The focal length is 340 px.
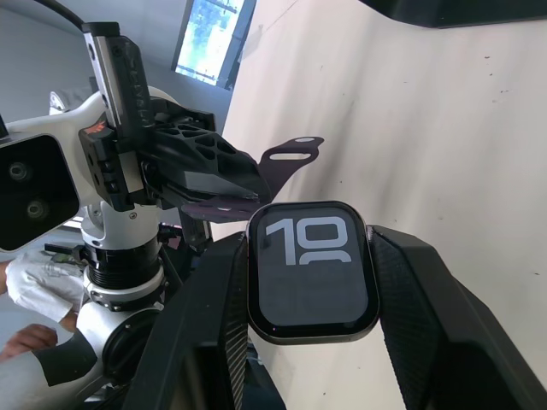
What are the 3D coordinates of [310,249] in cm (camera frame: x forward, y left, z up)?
(9.3, -1.0, -1.2)

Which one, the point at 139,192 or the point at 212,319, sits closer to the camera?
the point at 212,319

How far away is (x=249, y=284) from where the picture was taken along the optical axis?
3.52 inches

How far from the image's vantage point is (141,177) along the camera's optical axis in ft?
0.510

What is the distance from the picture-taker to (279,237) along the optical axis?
0.096m

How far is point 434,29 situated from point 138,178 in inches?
7.37

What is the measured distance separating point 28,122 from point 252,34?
618 millimetres

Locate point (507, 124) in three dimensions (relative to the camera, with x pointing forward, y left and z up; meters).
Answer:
(0.141, -0.100, 0.035)

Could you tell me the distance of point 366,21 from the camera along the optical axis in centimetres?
27.0

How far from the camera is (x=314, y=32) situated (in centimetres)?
37.1

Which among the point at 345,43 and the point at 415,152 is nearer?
the point at 415,152

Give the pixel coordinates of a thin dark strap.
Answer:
(288,155)

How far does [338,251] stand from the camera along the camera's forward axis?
92 mm

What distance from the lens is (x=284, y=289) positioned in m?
0.088

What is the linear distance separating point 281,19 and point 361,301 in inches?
20.46

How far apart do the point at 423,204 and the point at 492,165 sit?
1.50 inches

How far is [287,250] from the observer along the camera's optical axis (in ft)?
0.307
